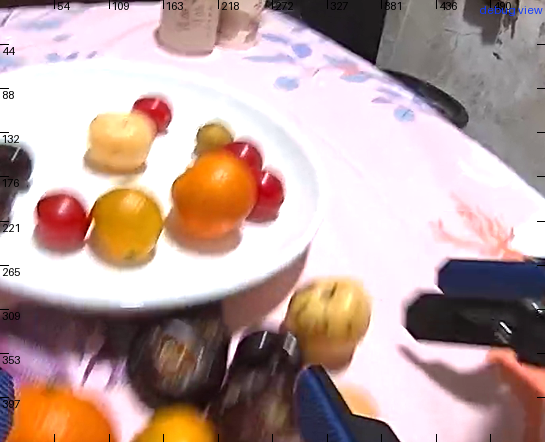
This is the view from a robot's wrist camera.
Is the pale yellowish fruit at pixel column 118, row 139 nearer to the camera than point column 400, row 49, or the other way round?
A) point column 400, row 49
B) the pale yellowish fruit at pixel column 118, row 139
B) the pale yellowish fruit at pixel column 118, row 139
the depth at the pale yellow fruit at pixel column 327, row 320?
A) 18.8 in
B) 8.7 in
B) 8.7 in
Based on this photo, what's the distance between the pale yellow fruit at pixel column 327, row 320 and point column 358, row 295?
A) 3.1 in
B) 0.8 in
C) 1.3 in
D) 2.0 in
B) 0.8 in
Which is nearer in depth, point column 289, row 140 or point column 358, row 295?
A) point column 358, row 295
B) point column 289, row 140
A) point column 358, row 295
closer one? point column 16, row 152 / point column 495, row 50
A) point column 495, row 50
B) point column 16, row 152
B) point column 16, row 152
